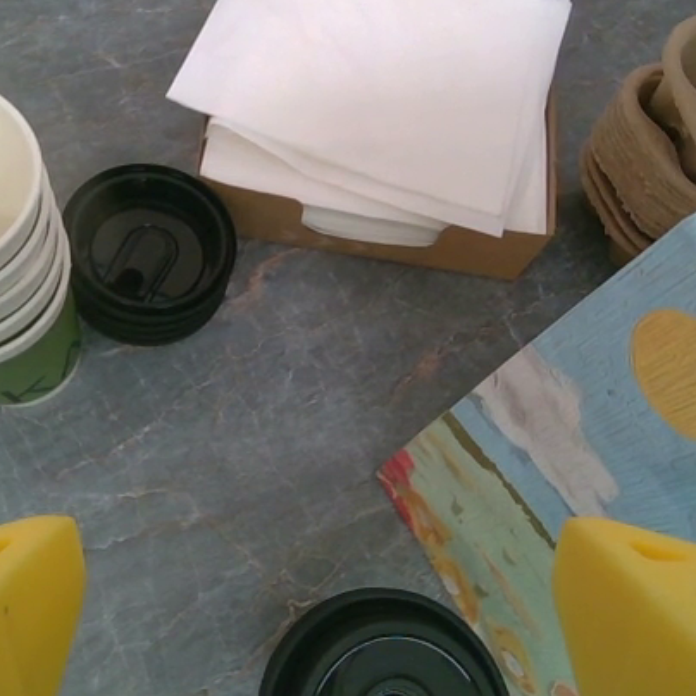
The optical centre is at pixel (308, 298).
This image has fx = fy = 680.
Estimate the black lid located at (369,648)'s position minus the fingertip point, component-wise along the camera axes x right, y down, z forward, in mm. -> (19, 81, 129)
